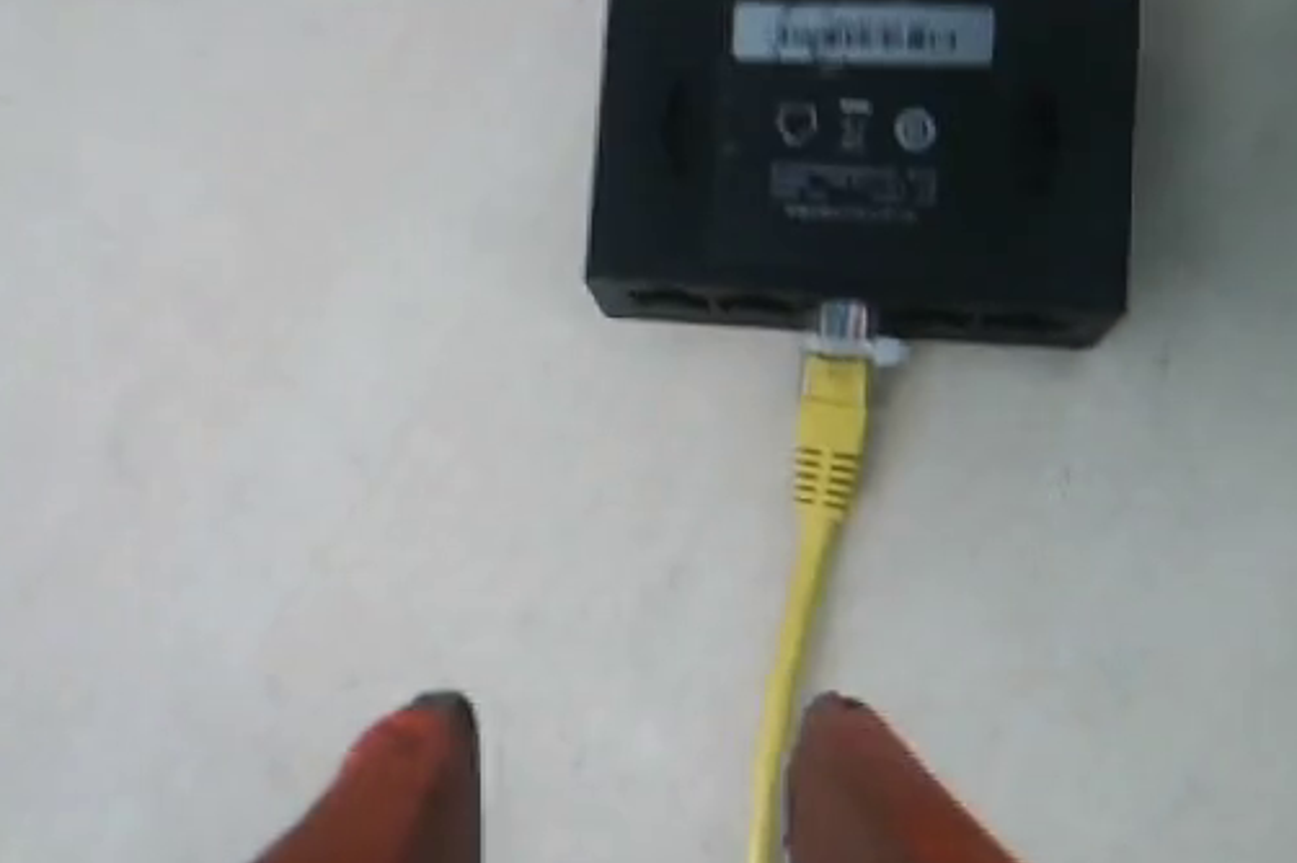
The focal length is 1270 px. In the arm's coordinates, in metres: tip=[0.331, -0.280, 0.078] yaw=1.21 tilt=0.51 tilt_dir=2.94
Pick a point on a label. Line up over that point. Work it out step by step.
Label: at (776, 32)
Spot straight below the gripper: (688, 721)
Offset right in the picture ≈ 0.015 m
Offset up in the picture ≈ 0.108 m
Picture right, in the arm's axes = (cos(yaw), sin(yaw)) = (cos(1.21), sin(1.21)) = (0.353, 0.936)
Picture up, in the arm's axes = (-sin(yaw), cos(yaw)) = (-0.936, 0.353)
Move = offset right * picture right + offset up * picture up = 0.015 * (0.353, 0.936) + 0.108 * (-0.936, 0.353) = (-0.096, 0.052) m
New position = tip + move = (0.331, -0.280) + (-0.096, 0.052) = (0.235, -0.228) m
Length of the move = sqrt((-0.096)^2 + 0.052^2) = 0.109 m
Lined up to begin with (within 0.02 m)? 0.109 >= 0.02, so no
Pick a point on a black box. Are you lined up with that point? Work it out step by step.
Black box: at (890, 140)
Spot straight below the gripper: (688, 721)
Offset right in the picture ≈ 0.032 m
Offset up in the picture ≈ 0.090 m
Picture right, in the arm's axes = (cos(yaw), sin(yaw)) = (cos(1.21), sin(1.21)) = (0.353, 0.936)
Picture up, in the arm's axes = (-sin(yaw), cos(yaw)) = (-0.936, 0.353)
Move = offset right * picture right + offset up * picture up = 0.032 * (0.353, 0.936) + 0.090 * (-0.936, 0.353) = (-0.073, 0.062) m
New position = tip + move = (0.331, -0.280) + (-0.073, 0.062) = (0.258, -0.218) m
Length of the move = sqrt((-0.073)^2 + 0.062^2) = 0.096 m
Lined up (within 0.02 m)? 0.096 >= 0.02, so no
